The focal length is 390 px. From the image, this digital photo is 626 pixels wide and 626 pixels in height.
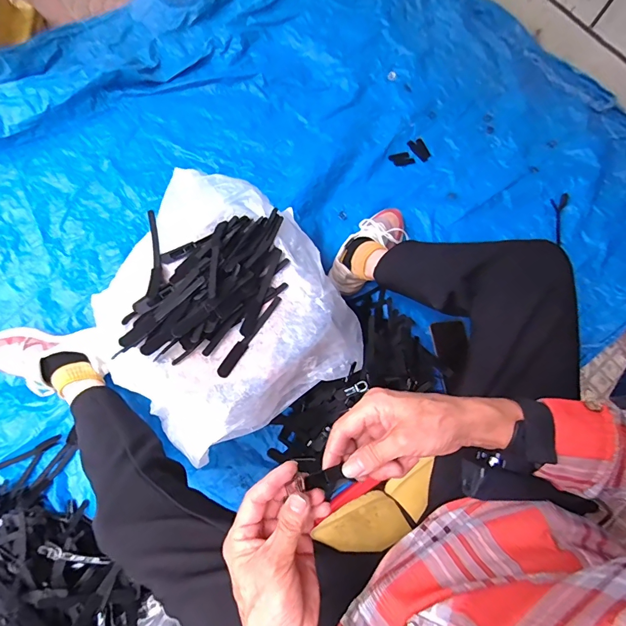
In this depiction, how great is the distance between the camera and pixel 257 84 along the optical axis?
104.0 centimetres

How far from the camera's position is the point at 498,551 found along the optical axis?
1.110ft

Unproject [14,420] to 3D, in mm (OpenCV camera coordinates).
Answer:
(-582, 211, 760)

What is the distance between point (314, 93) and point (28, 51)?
29.25 inches

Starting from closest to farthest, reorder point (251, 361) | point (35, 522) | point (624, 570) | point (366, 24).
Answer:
point (624, 570) → point (251, 361) → point (35, 522) → point (366, 24)

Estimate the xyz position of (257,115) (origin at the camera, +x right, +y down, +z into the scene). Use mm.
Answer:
(-145, -517, 1020)

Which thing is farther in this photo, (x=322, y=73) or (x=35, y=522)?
(x=322, y=73)

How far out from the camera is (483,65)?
113.1 centimetres

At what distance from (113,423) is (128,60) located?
97.2cm

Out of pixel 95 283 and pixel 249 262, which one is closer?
pixel 249 262

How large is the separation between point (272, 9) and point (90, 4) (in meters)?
0.544

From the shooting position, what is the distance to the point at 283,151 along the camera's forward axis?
0.985 m

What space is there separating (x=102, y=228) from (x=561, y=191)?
3.690 feet

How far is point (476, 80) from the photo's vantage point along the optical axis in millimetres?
1081

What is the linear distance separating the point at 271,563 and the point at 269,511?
0.153 feet

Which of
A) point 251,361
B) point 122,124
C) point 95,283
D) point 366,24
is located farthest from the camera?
point 366,24

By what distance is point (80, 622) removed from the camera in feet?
2.009

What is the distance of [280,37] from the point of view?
3.634ft

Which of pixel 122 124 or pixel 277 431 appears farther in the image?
pixel 122 124

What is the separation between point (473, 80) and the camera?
1.081 metres

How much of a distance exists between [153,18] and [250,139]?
1.645 ft

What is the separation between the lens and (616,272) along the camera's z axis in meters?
0.922

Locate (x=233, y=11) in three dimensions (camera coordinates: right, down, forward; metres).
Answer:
(-0.221, -0.842, 1.088)
